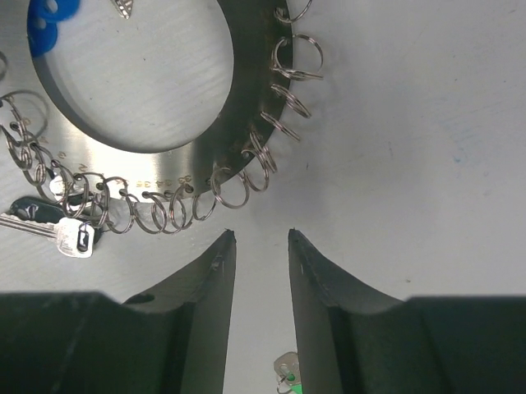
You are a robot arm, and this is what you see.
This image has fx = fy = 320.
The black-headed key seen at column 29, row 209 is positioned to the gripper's left.
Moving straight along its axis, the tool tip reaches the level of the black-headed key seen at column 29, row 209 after 1 in.
